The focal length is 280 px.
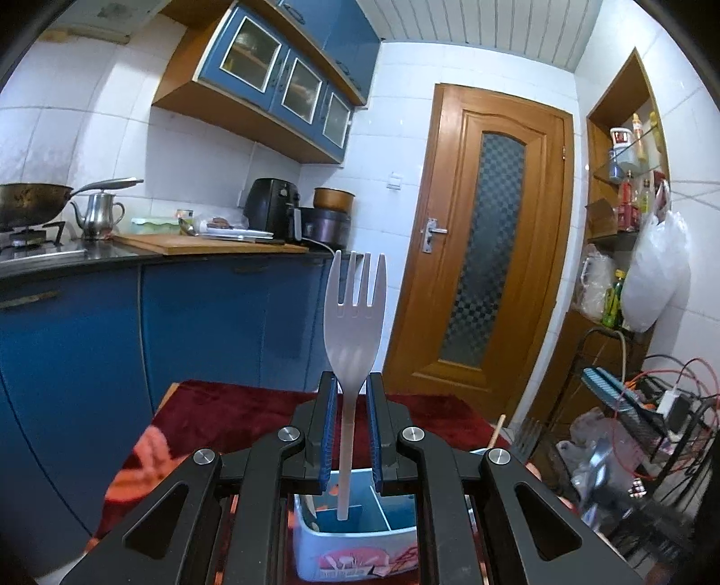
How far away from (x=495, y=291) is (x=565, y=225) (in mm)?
567

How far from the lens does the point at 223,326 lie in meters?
0.754

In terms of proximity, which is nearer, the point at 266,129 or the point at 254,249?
the point at 254,249

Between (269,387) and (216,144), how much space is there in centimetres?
110.9

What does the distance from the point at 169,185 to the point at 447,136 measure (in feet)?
4.460

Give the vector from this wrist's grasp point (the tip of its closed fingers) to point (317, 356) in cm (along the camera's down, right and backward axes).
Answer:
(21.8, -19.2, -130.6)

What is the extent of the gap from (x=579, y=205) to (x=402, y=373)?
1417mm

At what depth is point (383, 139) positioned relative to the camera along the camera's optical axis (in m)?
1.419

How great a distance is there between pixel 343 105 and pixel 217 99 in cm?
87.1

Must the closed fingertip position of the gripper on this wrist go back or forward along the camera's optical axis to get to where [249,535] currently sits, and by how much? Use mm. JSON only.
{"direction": "back", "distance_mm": 91}

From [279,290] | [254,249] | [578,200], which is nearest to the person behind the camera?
[254,249]

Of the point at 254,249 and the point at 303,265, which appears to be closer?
the point at 254,249

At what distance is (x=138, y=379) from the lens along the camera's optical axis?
19.58 inches

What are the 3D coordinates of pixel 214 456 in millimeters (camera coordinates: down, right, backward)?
(42, -39, -63)

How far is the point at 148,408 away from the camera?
20.82 inches

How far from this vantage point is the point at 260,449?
69mm

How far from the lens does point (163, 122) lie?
2.327ft

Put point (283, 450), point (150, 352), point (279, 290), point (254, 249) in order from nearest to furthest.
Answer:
point (283, 450) → point (150, 352) → point (254, 249) → point (279, 290)

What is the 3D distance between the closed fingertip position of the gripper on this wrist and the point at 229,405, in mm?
338

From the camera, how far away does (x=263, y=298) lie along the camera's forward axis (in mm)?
908

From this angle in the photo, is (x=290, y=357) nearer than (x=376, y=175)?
Yes

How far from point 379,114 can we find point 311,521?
1.831 meters

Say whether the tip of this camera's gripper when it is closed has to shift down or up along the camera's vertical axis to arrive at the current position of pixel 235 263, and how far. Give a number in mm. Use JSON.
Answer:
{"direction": "up", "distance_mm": 161}

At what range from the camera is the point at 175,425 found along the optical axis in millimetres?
298

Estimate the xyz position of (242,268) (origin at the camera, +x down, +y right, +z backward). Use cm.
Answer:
(-11.6, -32.7, -76.8)

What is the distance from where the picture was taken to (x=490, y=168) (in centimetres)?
119.9

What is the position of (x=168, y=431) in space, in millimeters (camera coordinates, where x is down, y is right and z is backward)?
(164, -247, -283)
